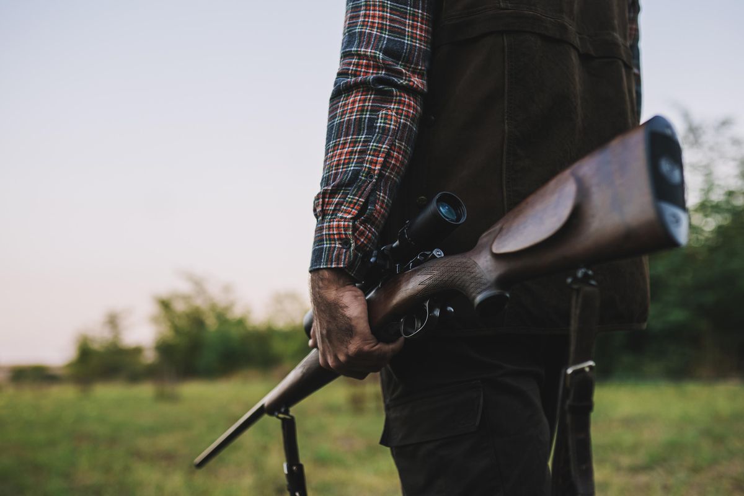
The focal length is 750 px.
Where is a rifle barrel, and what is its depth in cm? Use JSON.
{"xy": [230, 434], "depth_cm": 154.5}
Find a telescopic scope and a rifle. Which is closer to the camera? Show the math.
Telescopic scope: at (428, 227), depth: about 99.8 cm
Rifle: at (510, 250), depth: about 88.5 cm
Depths: 88.5 < 99.8
Closer to the camera: rifle
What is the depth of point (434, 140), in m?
1.094
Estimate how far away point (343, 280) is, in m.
1.048
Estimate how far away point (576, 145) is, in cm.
112.0
